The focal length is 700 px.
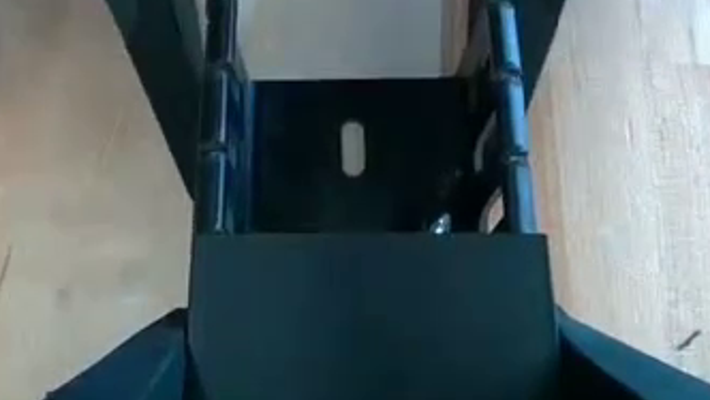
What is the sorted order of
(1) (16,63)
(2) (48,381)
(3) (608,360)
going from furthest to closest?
(1) (16,63) > (2) (48,381) > (3) (608,360)

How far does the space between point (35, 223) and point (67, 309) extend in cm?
2.1

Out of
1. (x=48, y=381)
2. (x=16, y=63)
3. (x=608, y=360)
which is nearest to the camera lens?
(x=608, y=360)

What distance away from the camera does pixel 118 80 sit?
0.520 feet

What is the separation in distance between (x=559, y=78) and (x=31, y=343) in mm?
127

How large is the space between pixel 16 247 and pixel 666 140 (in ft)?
0.463

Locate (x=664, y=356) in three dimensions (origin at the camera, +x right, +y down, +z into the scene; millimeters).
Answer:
(60, 30, 137)

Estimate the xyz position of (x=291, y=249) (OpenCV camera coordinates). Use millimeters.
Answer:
(-8, 7, 92)

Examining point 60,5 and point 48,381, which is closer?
point 48,381

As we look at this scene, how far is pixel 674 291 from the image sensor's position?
0.142 m

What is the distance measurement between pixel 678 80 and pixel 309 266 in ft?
0.355

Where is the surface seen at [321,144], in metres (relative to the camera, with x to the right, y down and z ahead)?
(-0.007, -0.011, 0.140)

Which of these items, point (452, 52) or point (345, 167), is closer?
point (345, 167)

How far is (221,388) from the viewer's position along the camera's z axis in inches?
3.40

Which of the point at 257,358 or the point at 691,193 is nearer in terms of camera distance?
the point at 257,358

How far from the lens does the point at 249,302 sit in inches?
3.53

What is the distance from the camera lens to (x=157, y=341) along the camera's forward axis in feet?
0.293

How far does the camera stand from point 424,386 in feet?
0.286

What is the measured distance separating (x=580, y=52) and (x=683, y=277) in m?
0.054

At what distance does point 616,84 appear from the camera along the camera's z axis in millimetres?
158

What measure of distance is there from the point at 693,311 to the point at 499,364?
7.2 cm

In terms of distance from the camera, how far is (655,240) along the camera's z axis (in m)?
0.145

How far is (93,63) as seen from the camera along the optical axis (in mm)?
160
